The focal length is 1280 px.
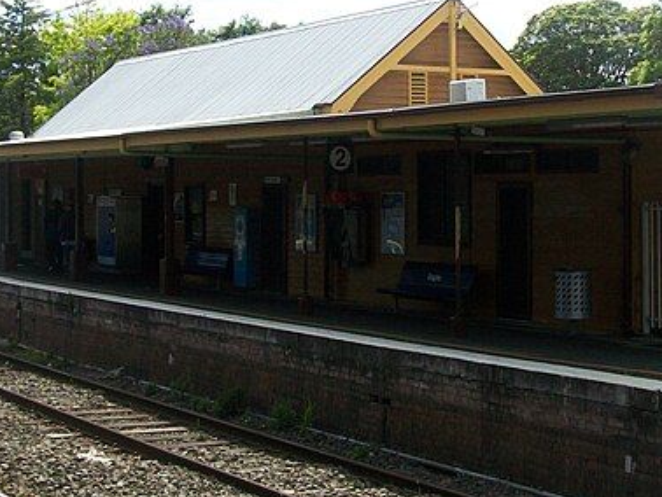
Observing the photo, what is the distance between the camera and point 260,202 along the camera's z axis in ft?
71.8

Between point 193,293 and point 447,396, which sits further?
point 193,293

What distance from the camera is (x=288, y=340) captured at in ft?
46.8

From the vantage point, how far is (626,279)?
1483 cm

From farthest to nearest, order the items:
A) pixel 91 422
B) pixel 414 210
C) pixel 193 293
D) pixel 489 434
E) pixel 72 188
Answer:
pixel 72 188, pixel 193 293, pixel 414 210, pixel 91 422, pixel 489 434

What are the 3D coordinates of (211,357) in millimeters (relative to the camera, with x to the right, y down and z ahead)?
(-1461, 1323, 15656)

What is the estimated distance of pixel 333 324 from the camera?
15882 millimetres

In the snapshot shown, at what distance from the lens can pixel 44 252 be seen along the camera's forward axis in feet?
97.5

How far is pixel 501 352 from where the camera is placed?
12875 millimetres

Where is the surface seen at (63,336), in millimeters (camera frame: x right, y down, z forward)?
(-4081, 1345, 19581)

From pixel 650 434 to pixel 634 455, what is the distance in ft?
0.80

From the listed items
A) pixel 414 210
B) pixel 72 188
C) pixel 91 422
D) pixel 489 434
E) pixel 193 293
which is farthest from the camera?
pixel 72 188

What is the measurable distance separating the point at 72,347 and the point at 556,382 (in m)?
10.2

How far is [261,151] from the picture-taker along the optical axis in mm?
20917

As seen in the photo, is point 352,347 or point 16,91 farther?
point 16,91

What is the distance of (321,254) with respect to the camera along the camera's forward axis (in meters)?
20.0

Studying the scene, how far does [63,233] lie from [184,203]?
527 centimetres

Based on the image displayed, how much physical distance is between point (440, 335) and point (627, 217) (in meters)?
2.51

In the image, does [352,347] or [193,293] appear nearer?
[352,347]

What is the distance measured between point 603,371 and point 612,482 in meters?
1.24

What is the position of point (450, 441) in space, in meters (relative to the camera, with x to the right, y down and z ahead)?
(1.10, 1.78, 12.02)

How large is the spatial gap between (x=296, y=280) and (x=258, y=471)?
9.35m

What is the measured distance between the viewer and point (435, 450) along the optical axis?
12.2 metres
